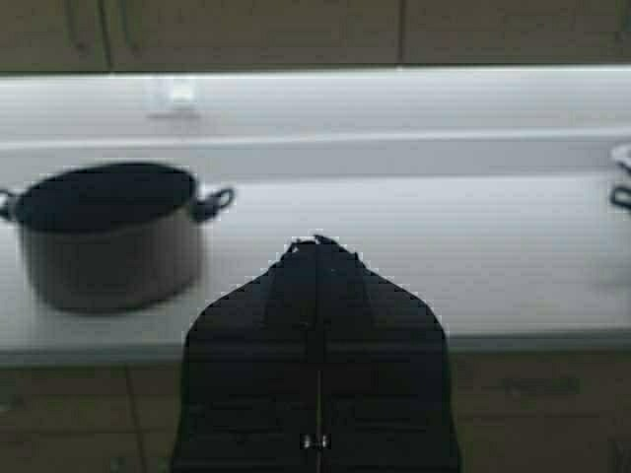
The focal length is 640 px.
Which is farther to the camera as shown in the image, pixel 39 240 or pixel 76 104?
pixel 76 104

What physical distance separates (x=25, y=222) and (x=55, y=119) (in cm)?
41.4

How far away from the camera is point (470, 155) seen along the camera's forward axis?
1201 mm

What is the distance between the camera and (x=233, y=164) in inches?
47.79

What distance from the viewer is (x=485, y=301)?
891 millimetres

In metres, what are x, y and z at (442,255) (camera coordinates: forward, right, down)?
(1.001, 0.156, 0.053)

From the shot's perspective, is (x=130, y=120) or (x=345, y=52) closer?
(x=345, y=52)

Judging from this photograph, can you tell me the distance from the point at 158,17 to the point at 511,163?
2.323 ft

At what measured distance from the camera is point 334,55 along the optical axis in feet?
2.69

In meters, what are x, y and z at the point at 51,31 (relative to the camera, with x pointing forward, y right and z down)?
(0.813, -0.377, -0.248)

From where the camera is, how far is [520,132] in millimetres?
1194

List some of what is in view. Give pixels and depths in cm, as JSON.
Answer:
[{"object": "pot", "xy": [108, 241], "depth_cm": 77.5}]

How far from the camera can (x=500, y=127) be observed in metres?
1.18

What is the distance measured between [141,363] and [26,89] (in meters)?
0.66

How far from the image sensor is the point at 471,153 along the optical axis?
1.20 metres

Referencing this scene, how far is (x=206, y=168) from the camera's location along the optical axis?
1.22 m

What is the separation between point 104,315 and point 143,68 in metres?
0.33
